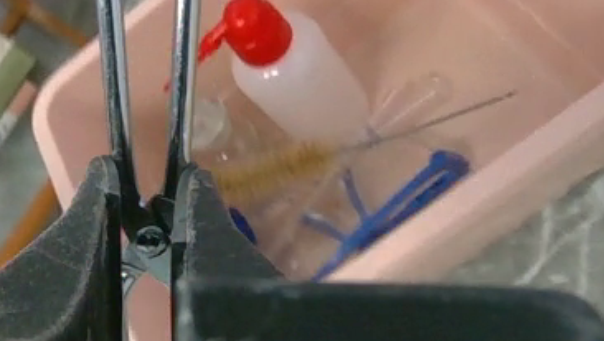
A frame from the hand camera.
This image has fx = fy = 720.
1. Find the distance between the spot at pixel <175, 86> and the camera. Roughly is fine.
14 cm
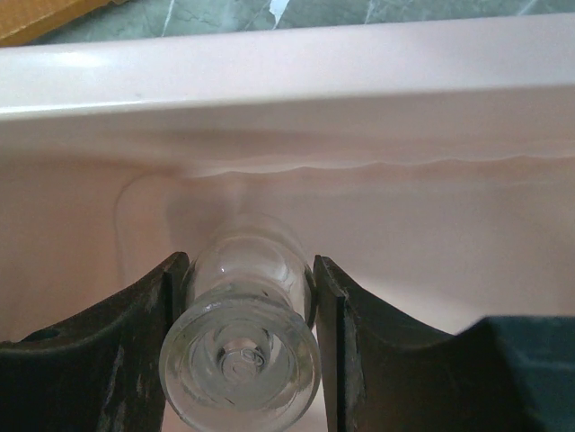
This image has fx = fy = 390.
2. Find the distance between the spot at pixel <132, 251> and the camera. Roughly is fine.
19 cm
